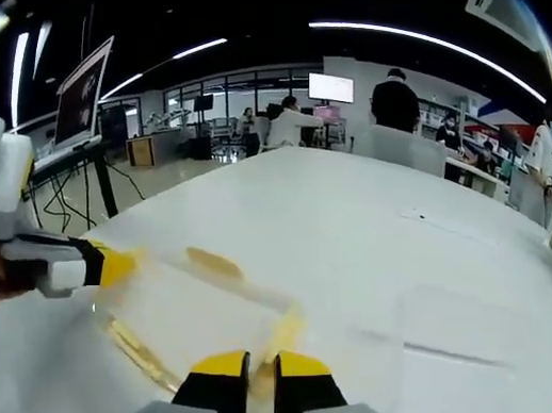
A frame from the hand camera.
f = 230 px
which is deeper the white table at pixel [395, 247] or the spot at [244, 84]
The spot at [244, 84].

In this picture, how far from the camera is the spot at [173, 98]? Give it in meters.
~5.54 meters.

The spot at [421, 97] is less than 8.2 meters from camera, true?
Yep.

